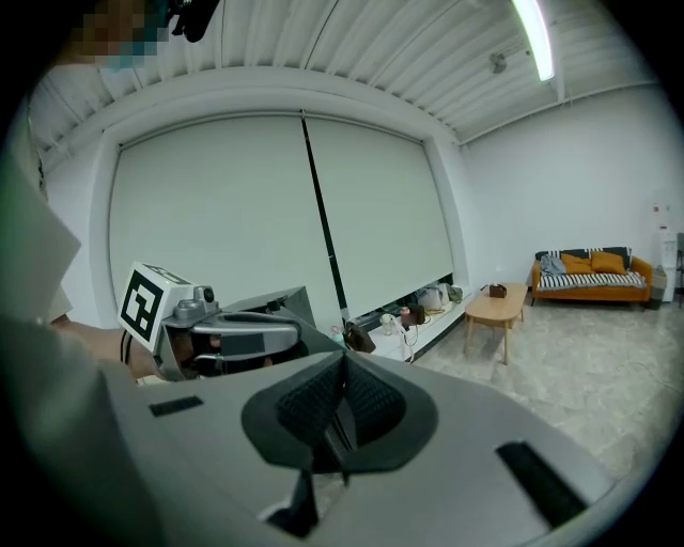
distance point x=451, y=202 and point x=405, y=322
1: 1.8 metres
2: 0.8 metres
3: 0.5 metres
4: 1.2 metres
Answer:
1
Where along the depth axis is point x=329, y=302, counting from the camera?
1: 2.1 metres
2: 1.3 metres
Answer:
2
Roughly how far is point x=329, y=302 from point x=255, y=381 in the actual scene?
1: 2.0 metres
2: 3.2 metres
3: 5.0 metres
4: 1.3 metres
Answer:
4
